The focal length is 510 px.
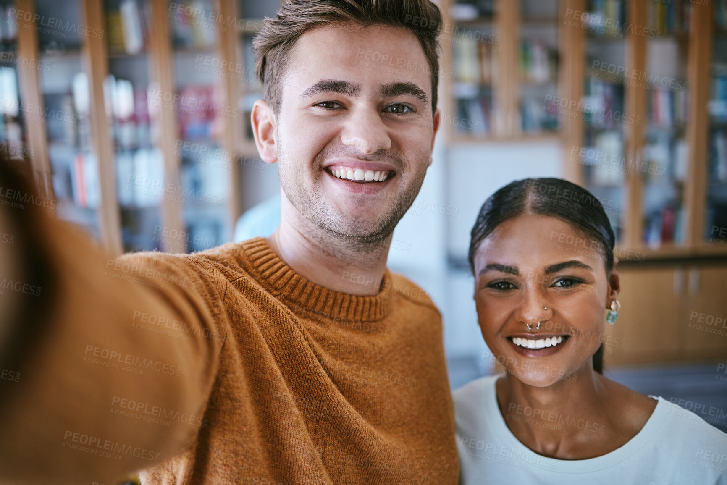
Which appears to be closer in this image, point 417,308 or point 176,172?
point 417,308

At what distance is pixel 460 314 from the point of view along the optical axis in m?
4.33

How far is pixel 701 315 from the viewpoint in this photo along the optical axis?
157 inches

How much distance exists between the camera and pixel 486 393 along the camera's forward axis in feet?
3.52

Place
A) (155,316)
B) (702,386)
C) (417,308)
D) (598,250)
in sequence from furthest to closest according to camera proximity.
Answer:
(702,386) → (417,308) → (598,250) → (155,316)

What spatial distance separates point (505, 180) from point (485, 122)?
0.62m

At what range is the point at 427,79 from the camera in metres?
1.06

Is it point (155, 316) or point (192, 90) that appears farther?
point (192, 90)

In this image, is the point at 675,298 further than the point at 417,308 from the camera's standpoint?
Yes

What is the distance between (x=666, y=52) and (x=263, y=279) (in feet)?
14.6

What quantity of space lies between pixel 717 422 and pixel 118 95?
409 centimetres

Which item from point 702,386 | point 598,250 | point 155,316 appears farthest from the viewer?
point 702,386

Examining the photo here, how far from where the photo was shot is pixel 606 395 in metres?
0.95

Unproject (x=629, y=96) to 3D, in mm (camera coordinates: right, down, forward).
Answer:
(2072, -1139, 3941)

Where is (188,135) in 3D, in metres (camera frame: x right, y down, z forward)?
(-1.34, -0.82, 3.87)

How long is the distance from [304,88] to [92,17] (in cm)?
361

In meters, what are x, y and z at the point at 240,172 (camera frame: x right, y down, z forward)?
(-1.03, -0.59, 4.25)

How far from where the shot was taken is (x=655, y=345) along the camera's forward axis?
3.92m

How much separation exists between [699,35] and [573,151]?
126 cm

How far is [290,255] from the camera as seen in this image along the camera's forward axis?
104 cm

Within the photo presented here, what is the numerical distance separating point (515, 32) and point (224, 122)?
229 centimetres

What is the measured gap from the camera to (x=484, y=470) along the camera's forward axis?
972mm

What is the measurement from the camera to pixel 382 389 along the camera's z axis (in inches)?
37.5
